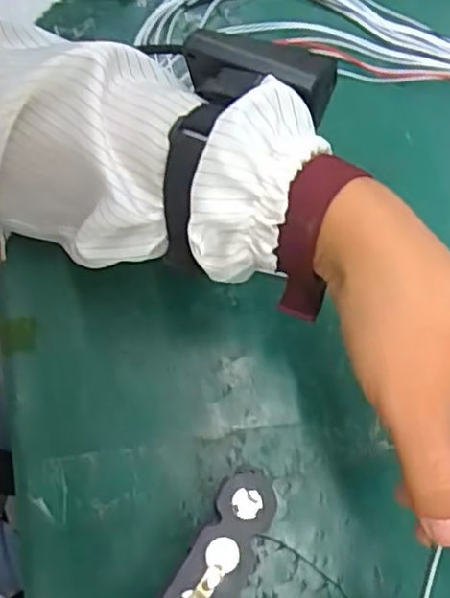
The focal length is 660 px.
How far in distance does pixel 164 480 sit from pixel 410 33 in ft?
1.058

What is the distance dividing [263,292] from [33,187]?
138 millimetres

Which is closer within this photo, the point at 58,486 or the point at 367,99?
the point at 58,486

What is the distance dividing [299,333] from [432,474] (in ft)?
0.493

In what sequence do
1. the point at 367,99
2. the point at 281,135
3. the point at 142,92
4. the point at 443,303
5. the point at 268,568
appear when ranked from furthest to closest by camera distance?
the point at 367,99 → the point at 268,568 → the point at 142,92 → the point at 281,135 → the point at 443,303

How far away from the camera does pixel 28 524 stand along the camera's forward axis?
0.341 meters

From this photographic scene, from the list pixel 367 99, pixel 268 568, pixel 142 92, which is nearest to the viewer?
pixel 142 92

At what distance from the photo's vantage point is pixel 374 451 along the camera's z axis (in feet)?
1.164

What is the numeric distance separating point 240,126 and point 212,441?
0.564 ft

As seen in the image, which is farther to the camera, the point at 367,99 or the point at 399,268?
the point at 367,99

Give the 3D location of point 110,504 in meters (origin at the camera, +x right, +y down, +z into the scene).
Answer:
(-0.058, 0.105, 0.343)

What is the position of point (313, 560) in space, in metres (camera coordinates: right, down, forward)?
(0.045, 0.133, 0.339)

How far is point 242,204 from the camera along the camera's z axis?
0.272 metres

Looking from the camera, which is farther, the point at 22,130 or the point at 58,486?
the point at 58,486

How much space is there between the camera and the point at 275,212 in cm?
26.7

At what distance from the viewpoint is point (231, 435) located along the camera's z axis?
0.354 m

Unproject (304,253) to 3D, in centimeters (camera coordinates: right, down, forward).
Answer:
(3.4, -1.9, 27.8)

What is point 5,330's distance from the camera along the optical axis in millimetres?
368

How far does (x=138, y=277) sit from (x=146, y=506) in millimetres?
123

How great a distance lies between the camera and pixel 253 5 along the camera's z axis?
43.7 cm

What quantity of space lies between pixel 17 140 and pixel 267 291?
0.156 meters

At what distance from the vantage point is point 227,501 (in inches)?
10.84

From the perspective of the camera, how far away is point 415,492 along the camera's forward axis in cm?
23.8
